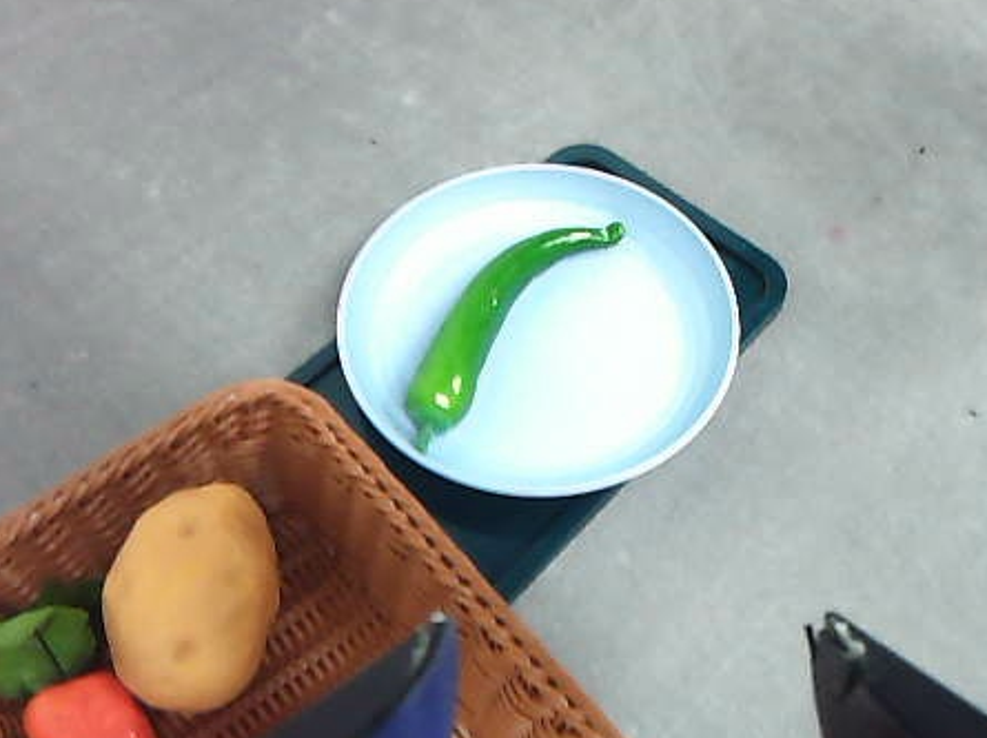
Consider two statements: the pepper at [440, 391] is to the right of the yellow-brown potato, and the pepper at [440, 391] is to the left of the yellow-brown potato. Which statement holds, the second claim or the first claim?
the first claim
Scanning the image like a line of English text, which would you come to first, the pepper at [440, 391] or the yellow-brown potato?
the yellow-brown potato
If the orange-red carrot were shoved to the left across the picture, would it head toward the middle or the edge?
the edge
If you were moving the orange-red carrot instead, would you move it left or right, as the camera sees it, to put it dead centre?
right
